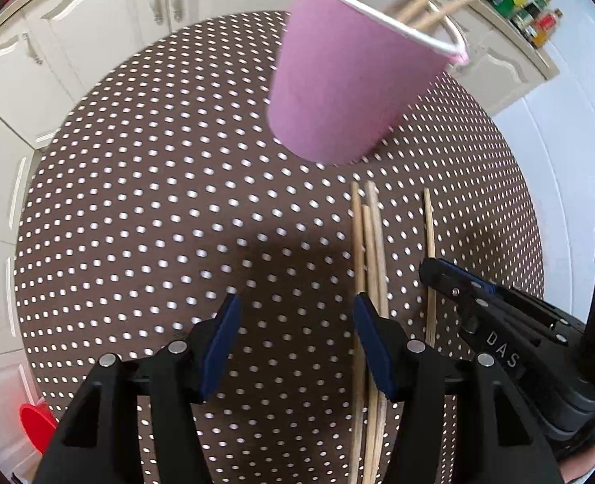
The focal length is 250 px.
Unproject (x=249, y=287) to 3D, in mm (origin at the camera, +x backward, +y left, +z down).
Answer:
(-133, 26, 24)

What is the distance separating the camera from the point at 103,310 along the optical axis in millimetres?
111

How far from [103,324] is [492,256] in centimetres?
30.8

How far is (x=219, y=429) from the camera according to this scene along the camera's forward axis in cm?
11.4

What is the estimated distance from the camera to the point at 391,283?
153 millimetres

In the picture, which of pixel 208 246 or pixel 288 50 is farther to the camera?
pixel 208 246

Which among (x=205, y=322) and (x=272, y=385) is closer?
(x=205, y=322)

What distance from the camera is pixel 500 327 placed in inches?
2.75

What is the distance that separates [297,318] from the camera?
136mm

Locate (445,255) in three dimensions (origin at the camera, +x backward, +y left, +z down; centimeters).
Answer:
(-16.8, -11.3, 1.1)

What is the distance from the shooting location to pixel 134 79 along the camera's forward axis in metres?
0.134

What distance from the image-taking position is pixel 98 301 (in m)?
0.111

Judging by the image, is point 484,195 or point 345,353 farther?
point 484,195

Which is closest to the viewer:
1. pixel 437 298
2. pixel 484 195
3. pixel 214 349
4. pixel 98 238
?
pixel 214 349

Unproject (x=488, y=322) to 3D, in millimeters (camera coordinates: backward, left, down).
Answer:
(-76, -77, 33)

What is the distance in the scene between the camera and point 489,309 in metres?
0.078

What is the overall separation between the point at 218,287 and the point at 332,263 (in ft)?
0.217

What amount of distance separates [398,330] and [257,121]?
144 millimetres

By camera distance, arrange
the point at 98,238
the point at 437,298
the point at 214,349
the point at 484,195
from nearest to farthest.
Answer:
the point at 214,349 → the point at 98,238 → the point at 437,298 → the point at 484,195

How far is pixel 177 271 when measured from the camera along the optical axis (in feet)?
0.411

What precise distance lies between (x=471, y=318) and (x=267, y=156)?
140mm

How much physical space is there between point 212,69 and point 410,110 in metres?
0.170

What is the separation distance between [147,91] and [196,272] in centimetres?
13.8
